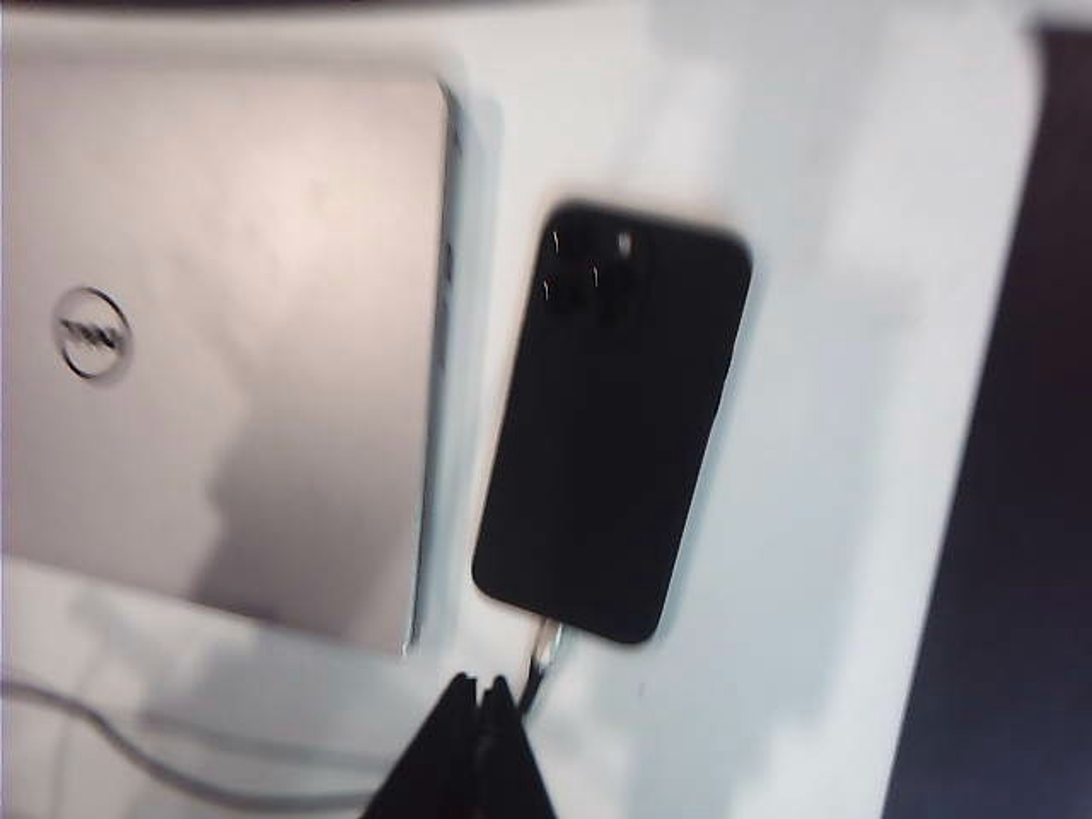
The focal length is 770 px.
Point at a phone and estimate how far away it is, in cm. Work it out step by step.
Position in the image: (616, 427)
Opposite edges: (557, 621), (655, 219)
Apparent size = √((655 − 557)² + (621 − 219)²) = 414 px
Physical size ≈ 16.3 cm
Depth = focal length × physical size / apparent size = 770 × 16.3 / 414 = 30.3 cm
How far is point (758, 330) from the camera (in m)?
0.285
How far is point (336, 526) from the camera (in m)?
0.325
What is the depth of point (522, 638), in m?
0.330
